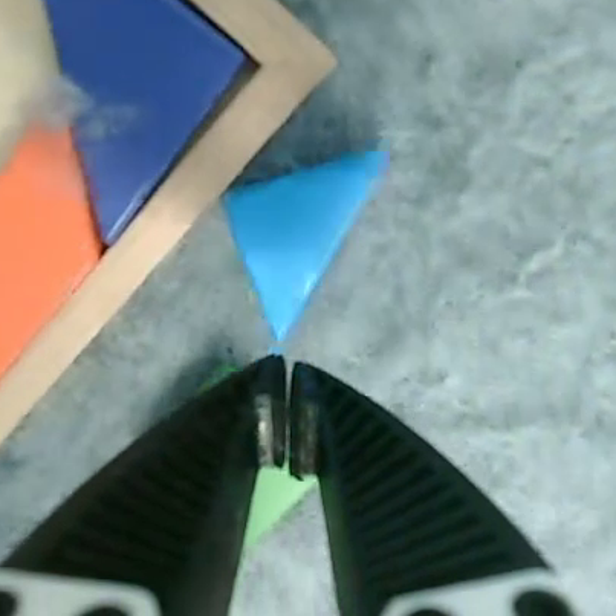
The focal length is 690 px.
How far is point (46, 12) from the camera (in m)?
0.125
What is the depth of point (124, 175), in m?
0.135
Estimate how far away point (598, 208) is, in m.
0.148
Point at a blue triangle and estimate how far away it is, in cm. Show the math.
Pixel: (291, 222)
Edge pixels: (233, 189), (336, 249)
Apparent size = √((336 − 233)² + (249 − 189)²) = 119 px
Real size ≈ 2.4 cm
Depth = focal length × real size ÷ apparent size = 690 × 2.4 ÷ 119 = 13.9 cm
